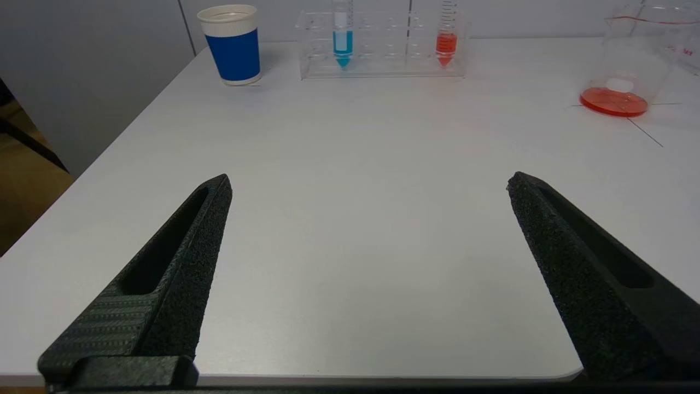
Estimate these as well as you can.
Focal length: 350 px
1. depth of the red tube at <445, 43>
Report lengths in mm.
around 491 millimeters
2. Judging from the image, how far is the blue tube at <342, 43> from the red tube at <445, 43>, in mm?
around 145 millimeters
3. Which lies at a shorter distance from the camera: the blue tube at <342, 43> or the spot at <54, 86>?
the blue tube at <342, 43>
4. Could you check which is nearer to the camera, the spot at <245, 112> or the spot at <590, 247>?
the spot at <590, 247>
